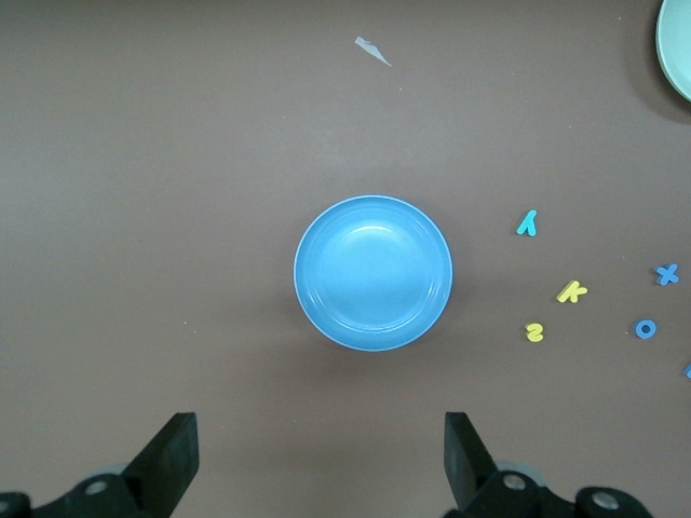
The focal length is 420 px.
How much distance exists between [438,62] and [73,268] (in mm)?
551

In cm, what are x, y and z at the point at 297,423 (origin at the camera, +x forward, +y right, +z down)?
(58.1, -7.1, 22.3)

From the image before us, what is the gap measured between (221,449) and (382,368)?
0.850 ft

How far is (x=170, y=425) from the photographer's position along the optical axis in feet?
0.450

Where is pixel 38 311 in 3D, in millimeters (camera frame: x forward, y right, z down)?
(577, -432, 67)

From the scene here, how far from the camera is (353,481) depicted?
0.589 metres

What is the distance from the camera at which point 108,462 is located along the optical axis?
60.3 cm

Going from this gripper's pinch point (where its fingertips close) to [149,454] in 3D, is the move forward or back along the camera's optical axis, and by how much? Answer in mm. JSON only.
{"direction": "back", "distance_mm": 45}

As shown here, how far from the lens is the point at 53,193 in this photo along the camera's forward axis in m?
0.554

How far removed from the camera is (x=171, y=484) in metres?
0.128

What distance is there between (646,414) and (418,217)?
0.408 meters

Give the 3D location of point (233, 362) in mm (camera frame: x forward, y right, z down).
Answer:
(573, -158, 135)

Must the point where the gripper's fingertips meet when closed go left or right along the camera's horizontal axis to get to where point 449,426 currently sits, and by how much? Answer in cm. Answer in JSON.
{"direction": "right", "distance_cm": 4.5}

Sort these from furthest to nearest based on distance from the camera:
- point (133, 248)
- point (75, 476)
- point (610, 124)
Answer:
point (75, 476) > point (133, 248) > point (610, 124)

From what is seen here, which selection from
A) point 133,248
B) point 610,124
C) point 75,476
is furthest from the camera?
point 75,476

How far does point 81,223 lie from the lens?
558mm

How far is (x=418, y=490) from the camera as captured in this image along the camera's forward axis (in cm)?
58.6

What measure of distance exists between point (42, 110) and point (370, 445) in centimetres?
62.5

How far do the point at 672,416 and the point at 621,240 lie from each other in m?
0.250

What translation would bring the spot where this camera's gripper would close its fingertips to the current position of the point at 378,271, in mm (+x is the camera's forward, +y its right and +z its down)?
(377, 48, -52)

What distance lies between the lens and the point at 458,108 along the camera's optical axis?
51.6cm

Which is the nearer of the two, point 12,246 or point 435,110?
point 435,110

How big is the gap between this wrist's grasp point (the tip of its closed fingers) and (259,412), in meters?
0.456

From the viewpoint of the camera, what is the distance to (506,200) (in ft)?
1.729

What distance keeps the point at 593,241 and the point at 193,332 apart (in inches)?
21.21
